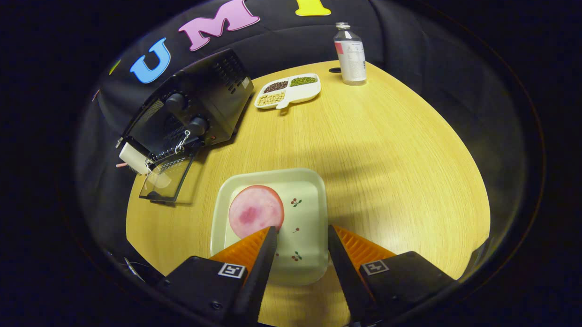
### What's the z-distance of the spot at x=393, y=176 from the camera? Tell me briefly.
That's 15.4 centimetres.

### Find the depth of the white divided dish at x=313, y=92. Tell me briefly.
About 29.6 centimetres.

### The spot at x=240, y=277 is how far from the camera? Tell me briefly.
Somewhere near 5.4 centimetres.

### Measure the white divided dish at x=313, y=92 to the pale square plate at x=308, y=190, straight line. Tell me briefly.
approx 24.4 centimetres

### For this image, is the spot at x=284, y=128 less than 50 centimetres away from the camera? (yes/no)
Yes.

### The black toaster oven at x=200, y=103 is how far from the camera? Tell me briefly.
Roughly 20.2 centimetres.

